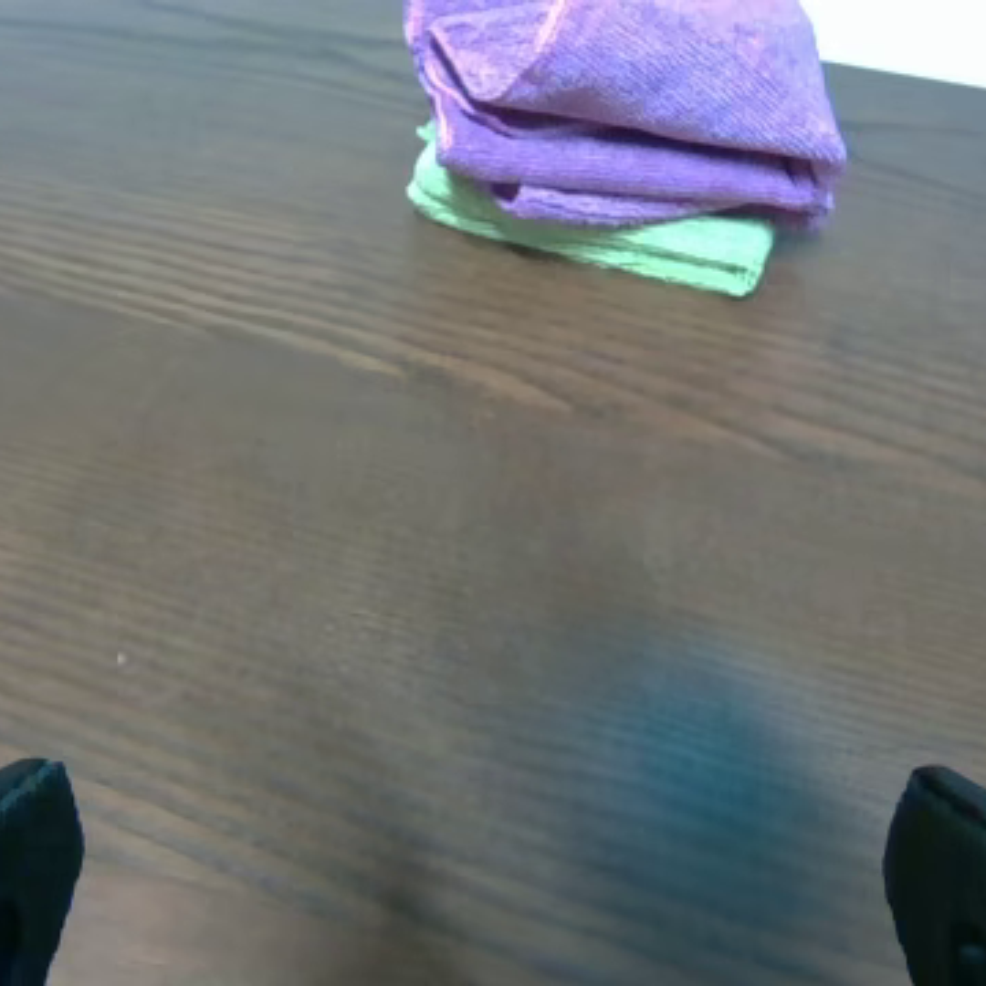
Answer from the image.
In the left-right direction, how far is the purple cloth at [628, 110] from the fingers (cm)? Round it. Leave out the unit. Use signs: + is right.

5

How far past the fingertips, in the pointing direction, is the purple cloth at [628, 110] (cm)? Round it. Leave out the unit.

26

